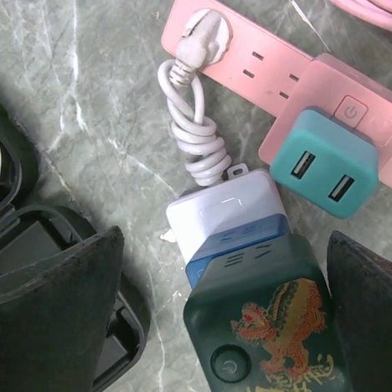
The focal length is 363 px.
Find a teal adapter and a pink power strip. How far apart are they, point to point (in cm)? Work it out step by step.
Teal adapter: at (325, 162), depth: about 14.2 cm
Pink power strip: at (254, 60), depth: about 23.3 cm
Offset across the image: about 7.8 cm
Depth offset = 23.3 - 14.2 = 9.1 cm
Straight-line distance = sqrt(offset across the image^2 + depth offset^2) = sqrt(7.8^2 + 9.1^2) = 12.0 cm
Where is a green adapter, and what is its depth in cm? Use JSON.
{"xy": [261, 325], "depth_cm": 13.2}
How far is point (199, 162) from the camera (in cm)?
25.3
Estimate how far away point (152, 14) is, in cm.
27.0
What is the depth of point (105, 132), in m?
0.28
